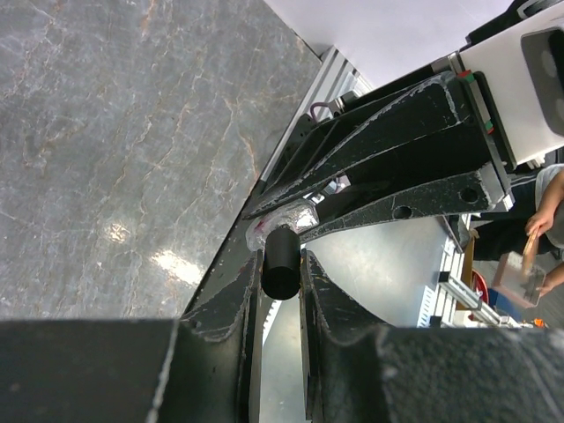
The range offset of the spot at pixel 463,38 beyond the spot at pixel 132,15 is 160 mm.
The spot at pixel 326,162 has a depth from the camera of 176 mm.
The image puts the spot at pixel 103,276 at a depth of 419 mm.
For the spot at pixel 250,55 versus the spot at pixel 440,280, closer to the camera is the spot at pixel 250,55.
